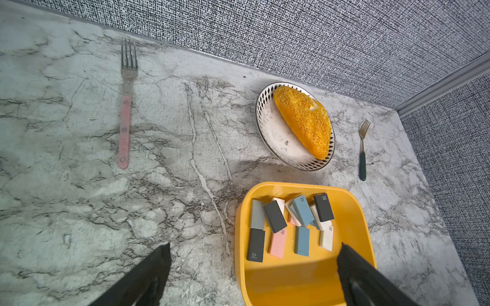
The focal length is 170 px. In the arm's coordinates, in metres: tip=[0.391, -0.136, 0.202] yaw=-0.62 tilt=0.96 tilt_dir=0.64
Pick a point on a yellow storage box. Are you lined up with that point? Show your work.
Yellow storage box: at (292, 278)
Going straight down, the gripper lands at: (199, 244)
Error right in the picture ≈ 0.154 m
Error up in the picture ≈ -0.049 m
Picture right, in the arm's axes = (cos(yaw), sin(yaw)) = (cos(-0.62), sin(-0.62)) = (0.814, -0.581)
Picture up, in the arm's axes = (-sin(yaw), cos(yaw)) = (0.581, 0.814)
Move = error right × picture right + error up × picture up = 0.154 × (0.814, -0.581) + (-0.049) × (0.581, 0.814) = (0.097, -0.129) m
Goal = tip + move = (0.391, -0.136) + (0.097, -0.129) = (0.488, -0.265) m
Distance to move = √(0.097² + (-0.129)²) = 0.161 m
Lined up (within 0.02 m)? 0.161 ≥ 0.02, so no
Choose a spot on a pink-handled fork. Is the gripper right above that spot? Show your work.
Pink-handled fork: at (124, 126)
Going straight down, the gripper lands at: (199, 244)
Error right in the picture ≈ -0.131 m
Error up in the picture ≈ 0.153 m
Picture right, in the arm's axes = (cos(yaw), sin(yaw)) = (cos(-0.62), sin(-0.62)) = (0.814, -0.581)
Picture up, in the arm's axes = (-sin(yaw), cos(yaw)) = (0.581, 0.814)
Move = error right × picture right + error up × picture up = -0.131 × (0.814, -0.581) + 0.153 × (0.581, 0.814) = (-0.018, 0.201) m
Goal = tip + move = (0.391, -0.136) + (-0.018, 0.201) = (0.373, 0.065) m
Distance to move = √((-0.018)² + 0.201²) = 0.202 m
Lined up (within 0.02 m)? 0.202 ≥ 0.02, so no
